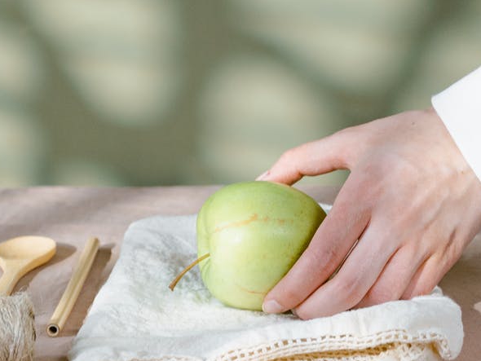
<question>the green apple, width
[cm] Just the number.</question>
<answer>7.8</answer>
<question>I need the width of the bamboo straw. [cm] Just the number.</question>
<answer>0.9</answer>
